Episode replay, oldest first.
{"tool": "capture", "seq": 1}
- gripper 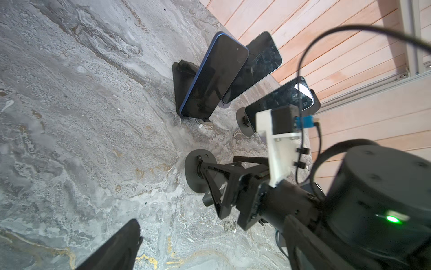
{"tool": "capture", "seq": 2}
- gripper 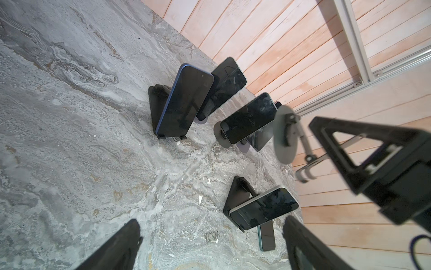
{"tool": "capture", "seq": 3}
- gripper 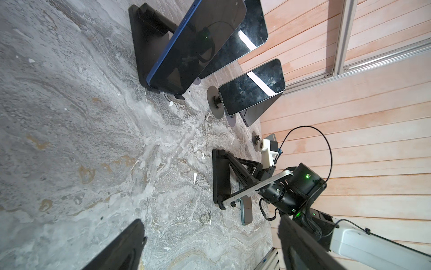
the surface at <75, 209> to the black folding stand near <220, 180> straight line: 25.5 centimetres.
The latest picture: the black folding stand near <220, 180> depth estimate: 34.7 centimetres.
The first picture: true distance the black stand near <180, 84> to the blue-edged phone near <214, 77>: 10.3 centimetres.
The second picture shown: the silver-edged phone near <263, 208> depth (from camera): 33.9 centimetres.
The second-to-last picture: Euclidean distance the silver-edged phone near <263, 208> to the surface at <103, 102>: 38.6 centimetres.
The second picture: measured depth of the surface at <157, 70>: 39.3 centimetres.
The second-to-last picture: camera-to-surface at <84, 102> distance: 26.5 centimetres.
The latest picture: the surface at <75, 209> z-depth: 13.8 centimetres.
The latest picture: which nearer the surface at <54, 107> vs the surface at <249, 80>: The surface at <54, 107>.
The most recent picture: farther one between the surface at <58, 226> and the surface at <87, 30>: The surface at <87, 30>.
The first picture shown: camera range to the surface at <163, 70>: 31.4 centimetres.
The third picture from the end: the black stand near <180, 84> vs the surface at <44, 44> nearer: The surface at <44, 44>.
